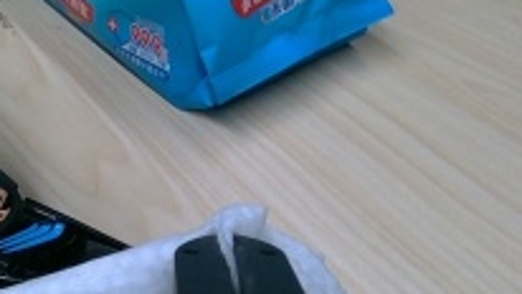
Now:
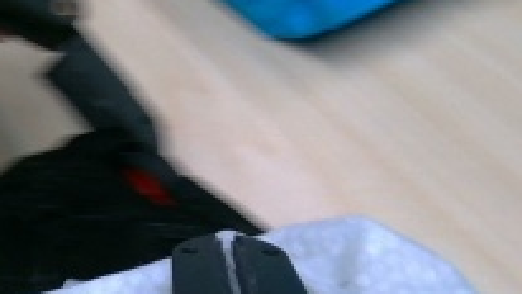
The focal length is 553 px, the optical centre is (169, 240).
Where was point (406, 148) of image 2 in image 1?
[294, 199]
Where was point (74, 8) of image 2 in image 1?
moved
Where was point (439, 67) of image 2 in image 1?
[329, 123]
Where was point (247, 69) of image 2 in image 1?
[161, 138]
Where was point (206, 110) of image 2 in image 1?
[123, 177]
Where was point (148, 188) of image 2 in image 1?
moved
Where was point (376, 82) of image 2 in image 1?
[272, 141]
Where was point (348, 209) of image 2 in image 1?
hidden
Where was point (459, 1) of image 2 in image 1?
[353, 62]
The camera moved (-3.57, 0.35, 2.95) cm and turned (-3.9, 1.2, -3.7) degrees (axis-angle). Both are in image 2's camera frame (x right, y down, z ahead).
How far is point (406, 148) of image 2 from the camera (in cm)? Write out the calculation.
Same point in image 1: (294, 199)
Lens distortion: small
With the camera's turn undone = (294, 199) rotated by (3.9, -1.2, 3.7) degrees = (286, 169)
Shift in x = 286 - 406 = -120 px
Pixels from centre = 286 - 169 = 117 px
Depth = (focal length * move right - pixels from centre * move ahead) / shift = (553 * (-3.57) - 117 * 2.95) / (-120) = (-1974.21 - 345.15) / (-120) = -2319.36 / (-120) = 19.3 cm
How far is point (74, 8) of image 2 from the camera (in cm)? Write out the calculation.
Same point in image 1: it moved, so can't triangulate
Depth ≈ 14.3 cm
